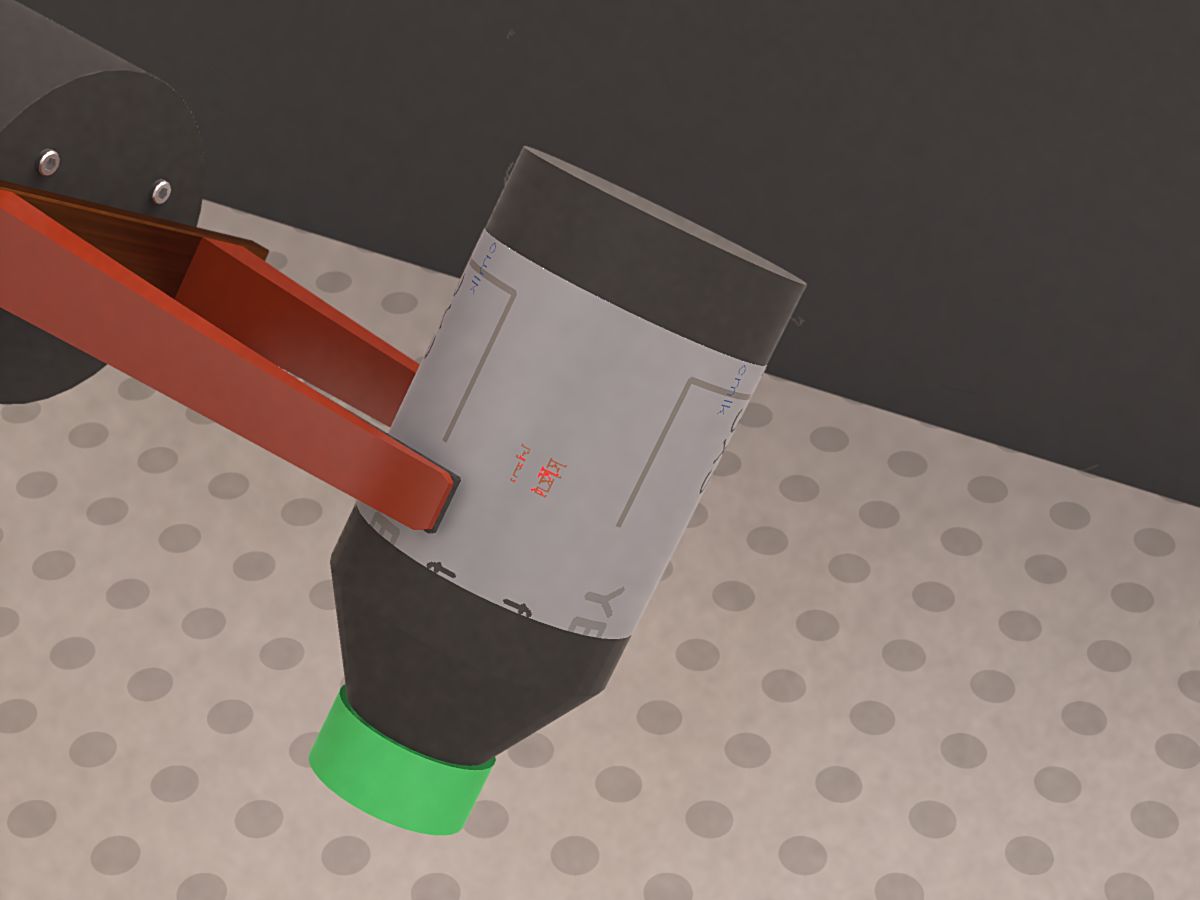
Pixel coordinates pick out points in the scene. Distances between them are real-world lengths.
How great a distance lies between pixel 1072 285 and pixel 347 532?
0.310 meters

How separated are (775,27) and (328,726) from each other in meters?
0.301

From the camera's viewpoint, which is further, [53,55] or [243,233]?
[243,233]

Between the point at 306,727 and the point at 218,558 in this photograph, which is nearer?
the point at 306,727

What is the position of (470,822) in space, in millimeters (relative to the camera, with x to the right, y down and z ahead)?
(-33, 95, 519)

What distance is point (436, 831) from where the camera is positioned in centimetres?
34.7

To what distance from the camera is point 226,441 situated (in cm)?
62.8

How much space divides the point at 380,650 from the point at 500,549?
0.093ft

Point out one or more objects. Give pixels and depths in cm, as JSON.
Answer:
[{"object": "bottle", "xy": [556, 490], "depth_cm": 32.2}]

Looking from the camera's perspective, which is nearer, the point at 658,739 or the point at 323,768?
the point at 323,768

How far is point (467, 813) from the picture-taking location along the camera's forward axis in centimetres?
35.3

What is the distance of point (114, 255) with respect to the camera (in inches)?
15.46

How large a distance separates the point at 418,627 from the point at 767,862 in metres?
0.212

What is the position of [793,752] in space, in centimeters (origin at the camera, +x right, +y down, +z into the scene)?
(5.1, 8.0, 53.9)

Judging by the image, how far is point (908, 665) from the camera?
563mm

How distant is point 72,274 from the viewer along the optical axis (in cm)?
34.0

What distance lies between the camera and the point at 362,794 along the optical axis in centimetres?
34.3

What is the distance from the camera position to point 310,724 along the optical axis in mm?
543
